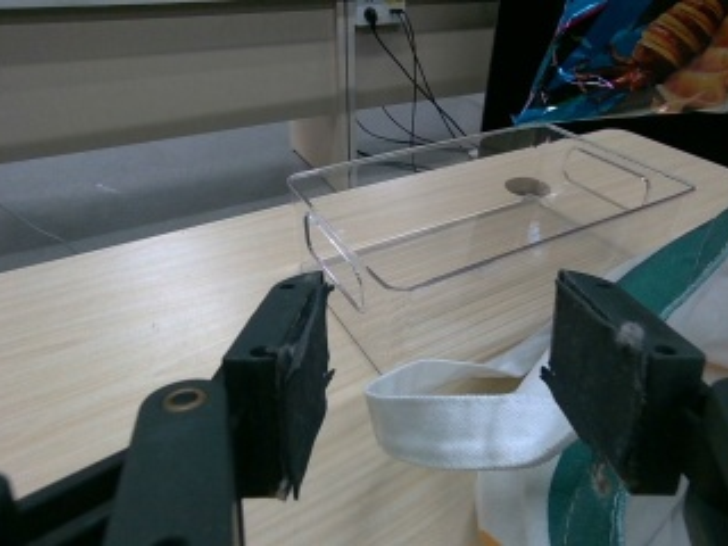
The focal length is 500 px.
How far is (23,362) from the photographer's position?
1.046 ft

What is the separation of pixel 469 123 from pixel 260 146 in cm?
91.7

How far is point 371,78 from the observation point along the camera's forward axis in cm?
162.0

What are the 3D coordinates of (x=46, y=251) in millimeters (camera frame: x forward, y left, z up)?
(1576, 959, 66)

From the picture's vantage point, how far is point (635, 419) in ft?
0.23

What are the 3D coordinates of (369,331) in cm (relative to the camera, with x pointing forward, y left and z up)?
(30.3, -0.4, -3.5)

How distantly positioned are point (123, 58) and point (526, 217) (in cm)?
123.5

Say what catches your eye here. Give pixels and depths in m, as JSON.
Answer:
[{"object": "bag strap", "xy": [456, 415], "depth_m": 0.165}]

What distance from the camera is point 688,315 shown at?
0.774 feet

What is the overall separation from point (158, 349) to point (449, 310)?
0.19 m

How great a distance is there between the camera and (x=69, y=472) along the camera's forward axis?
0.26 m

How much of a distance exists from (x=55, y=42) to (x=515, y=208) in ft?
4.09

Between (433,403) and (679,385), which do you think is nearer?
(679,385)

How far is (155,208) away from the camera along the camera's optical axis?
177.6 cm

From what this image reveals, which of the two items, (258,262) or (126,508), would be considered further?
(258,262)

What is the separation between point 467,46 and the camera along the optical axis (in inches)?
68.08

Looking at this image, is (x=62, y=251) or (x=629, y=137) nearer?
(x=629, y=137)

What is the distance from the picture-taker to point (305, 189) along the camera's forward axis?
36.2cm
